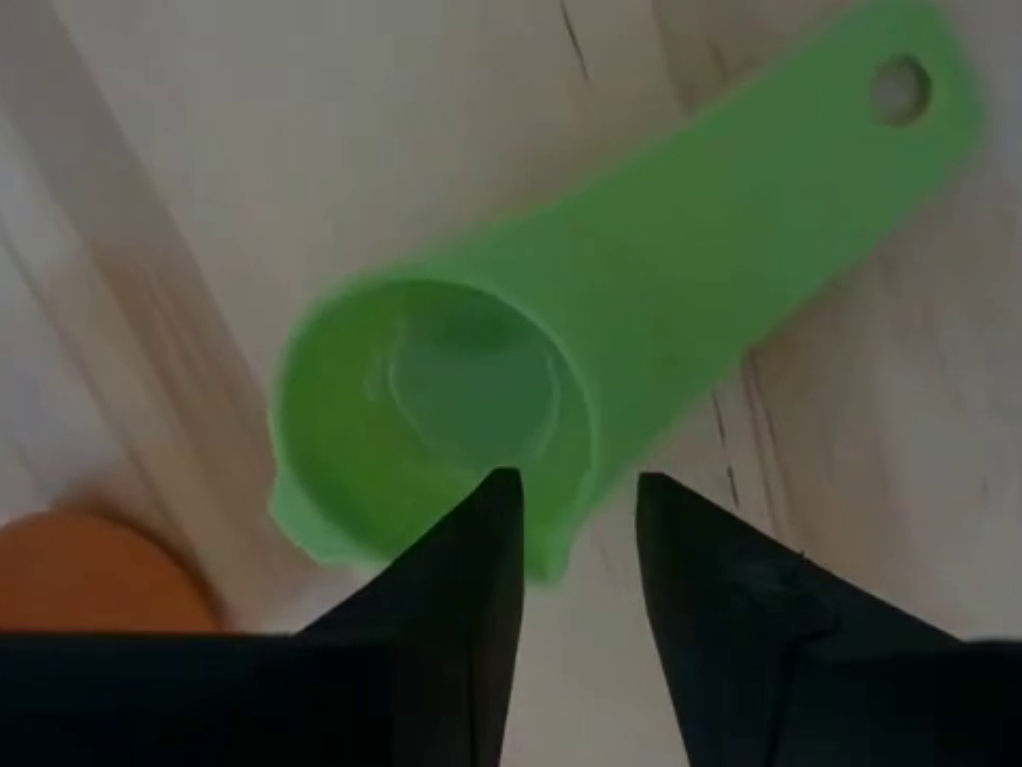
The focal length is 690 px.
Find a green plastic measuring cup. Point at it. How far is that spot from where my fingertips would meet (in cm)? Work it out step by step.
Where the fingertips would meet: pixel (594, 511), depth ~ 11.0 cm
Green plastic measuring cup: pixel (522, 350), depth ~ 13.7 cm
Ahead = object depth - fingertip depth = 13.7 - 11.0 = 2.7 cm
Right of the fingertips ~ -1.2 cm
Down from the fingertips ~ -2.7 cm
Total distance = sqrt(ahead**2 + right**2 + down**2) = sqrt(2.7**2 + (-1.2)**2 + (-2.7)**2) = 4.0 cm
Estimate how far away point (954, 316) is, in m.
0.120
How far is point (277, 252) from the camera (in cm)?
14.8
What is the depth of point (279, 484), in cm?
12.9
